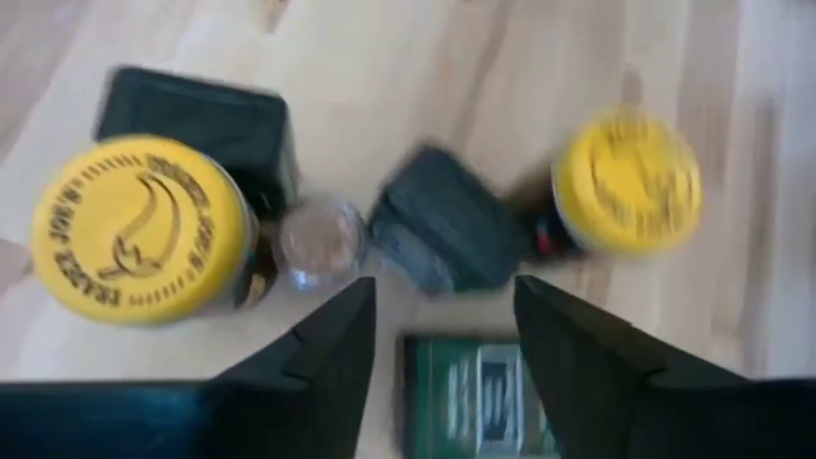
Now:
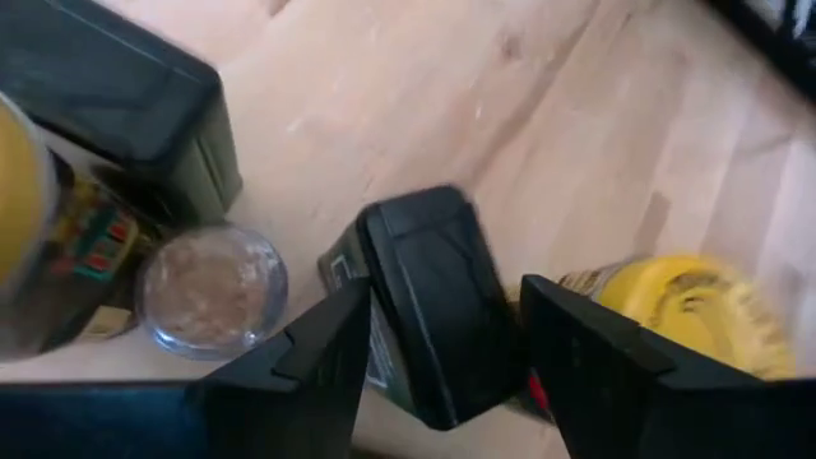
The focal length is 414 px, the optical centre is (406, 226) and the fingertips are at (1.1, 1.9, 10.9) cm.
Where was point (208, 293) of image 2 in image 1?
[321, 242]
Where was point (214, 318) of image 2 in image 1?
[330, 255]
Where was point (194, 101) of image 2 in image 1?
[276, 122]
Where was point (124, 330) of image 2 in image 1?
[267, 289]
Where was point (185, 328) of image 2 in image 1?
[315, 267]
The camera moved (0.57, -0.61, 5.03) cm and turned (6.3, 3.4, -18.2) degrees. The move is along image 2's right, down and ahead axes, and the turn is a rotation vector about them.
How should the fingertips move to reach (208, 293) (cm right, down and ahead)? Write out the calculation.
In image 1: (321, 242)
Lens distortion: small
With the camera's turn undone = (321, 242) rotated by (-6.3, -3.4, 18.2) degrees = (287, 256)
Disparity in x = 287 − 208 = 79 px
Pixels from centre = 287 − 406 = -119 px
Depth = (focal length × move right − pixels from centre × move ahead) / disparity = (414 × 0.57 − (-119) × 5.03) / 79 = (235.98 − (-598.57)) / 79 = 834.55 / 79 = 10.6 cm
Right of the camera = (x − centre x) × depth / focal length = (208 − 406) × 10.6 / 414 = -5.1 cm
Down from the camera = (y − centre y) × depth / focal length = (293 − 226) × 10.6 / 414 = 1.7 cm
Offset = (right, down, depth) − fingertips = (-5.1, 1.7, 10.6) − (1.1, 1.9, 10.9) = (-6.2, -0.2, -0.3) cm
Between the fingers? no
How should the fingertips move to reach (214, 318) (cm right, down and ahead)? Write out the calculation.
In image 1: (330, 255)
Lens distortion: small
With the camera's turn undone = (330, 255) rotated by (-6.3, -3.4, 18.2) degrees = (291, 271)
Disparity in x = 291 − 214 = 77 px
Pixels from centre = 291 − 406 = -115 px
Depth = (focal length × move right − pixels from centre × move ahead) / disparity = (414 × 0.57 − (-115) × 5.03) / 77 = (235.98 − (-578.45)) / 77 = 814.43 / 77 = 10.6 cm
Right of the camera = (x − centre x) × depth / focal length = (214 − 406) × 10.6 / 414 = -4.9 cm
Down from the camera = (y − centre y) × depth / focal length = (318 − 226) × 10.6 / 414 = 2.4 cm
Offset = (right, down, depth) − fingertips = (-4.9, 2.4, 10.6) − (1.1, 1.9, 10.9) = (-6.0, 0.5, -0.3) cm
Between the fingers? no
